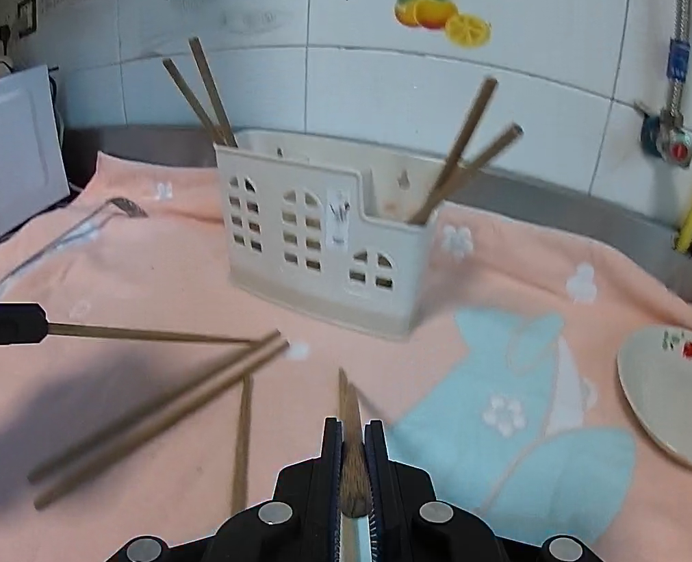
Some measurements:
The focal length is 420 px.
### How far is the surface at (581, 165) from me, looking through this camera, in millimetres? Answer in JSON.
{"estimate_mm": 378}

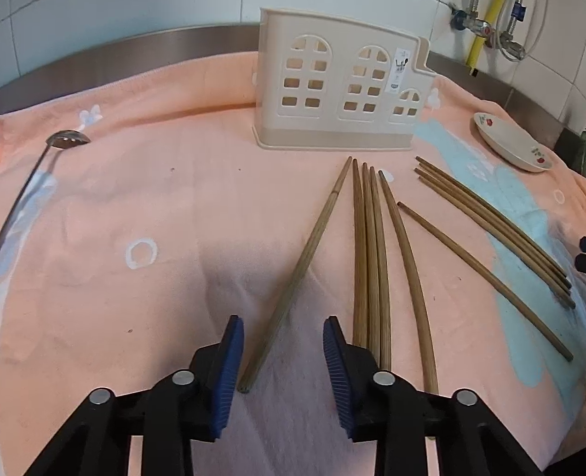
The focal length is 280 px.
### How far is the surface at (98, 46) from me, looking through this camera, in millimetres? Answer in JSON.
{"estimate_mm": 233}

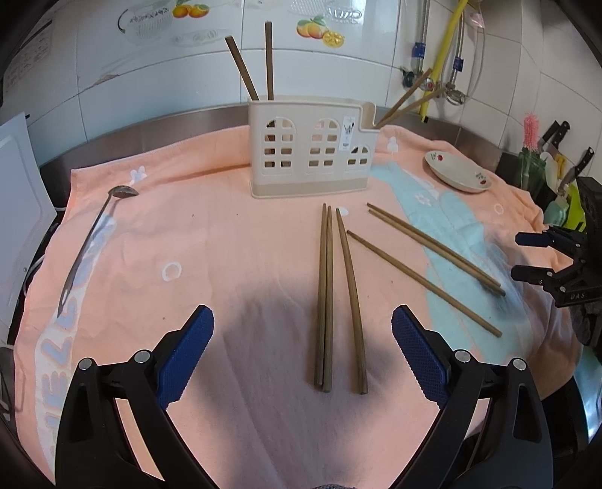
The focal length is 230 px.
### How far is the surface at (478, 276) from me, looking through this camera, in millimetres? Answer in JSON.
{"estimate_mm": 244}

